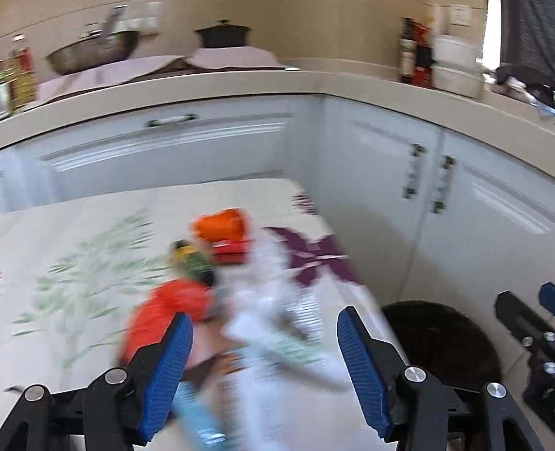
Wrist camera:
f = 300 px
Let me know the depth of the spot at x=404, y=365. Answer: Roughly 0.079 metres from the viewpoint.
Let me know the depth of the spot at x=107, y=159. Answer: Roughly 0.608 metres from the viewpoint.
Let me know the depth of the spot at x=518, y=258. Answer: Roughly 0.383 metres from the viewpoint.
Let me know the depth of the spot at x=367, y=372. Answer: Roughly 0.082 metres from the viewpoint.
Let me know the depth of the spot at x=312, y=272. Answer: Roughly 0.295 metres from the viewpoint.
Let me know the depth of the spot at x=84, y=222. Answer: Roughly 0.378 metres from the viewpoint.
